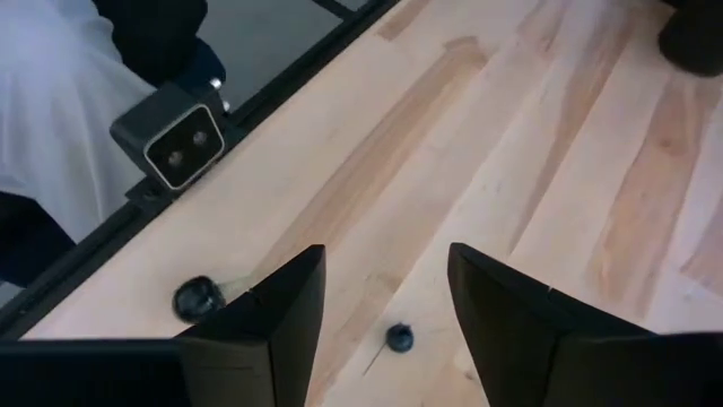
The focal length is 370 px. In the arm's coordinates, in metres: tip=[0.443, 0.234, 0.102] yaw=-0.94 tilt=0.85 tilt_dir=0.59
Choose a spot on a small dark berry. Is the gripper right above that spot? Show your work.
Small dark berry: pixel (398, 337)
Where the gripper would land: (368, 326)
Gap right in the picture ~ 0.015 m
Gap up in the picture ~ -0.006 m
Picture right, in the arm's axes = (cos(yaw), sin(yaw)) = (cos(-0.94), sin(-0.94)) = (0.590, -0.808)
Picture up, in the arm's axes = (-sin(yaw), cos(yaw)) = (0.808, 0.590)
Move = gap right * picture right + gap up * picture up = 0.015 * (0.590, -0.808) + (-0.006) * (0.808, 0.590) = (0.004, -0.016) m
Goal = tip + move = (0.443, 0.234) + (0.004, -0.016) = (0.447, 0.218) m
Distance to move = sqrt(0.004**2 + (-0.016)**2) = 0.016 m
Lined up (within 0.02 m)? 0.016 < 0.02, so yes
